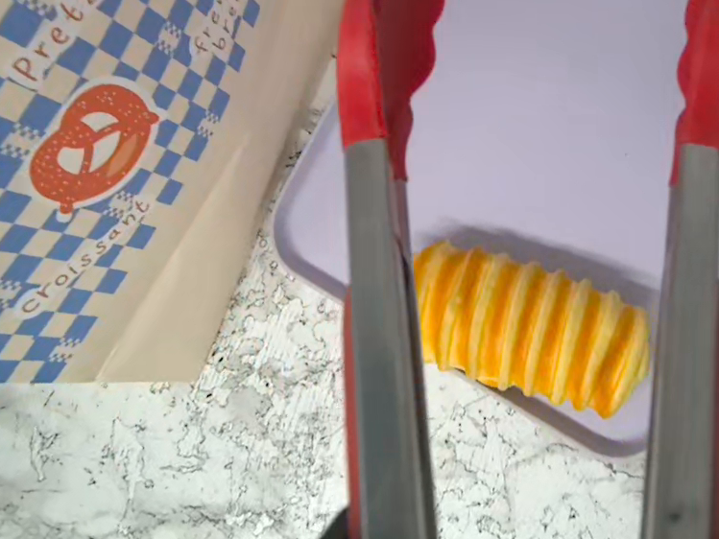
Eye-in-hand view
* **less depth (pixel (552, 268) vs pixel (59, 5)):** pixel (59, 5)
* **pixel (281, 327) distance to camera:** 437 millimeters
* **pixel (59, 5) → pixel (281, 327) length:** 221 millimeters
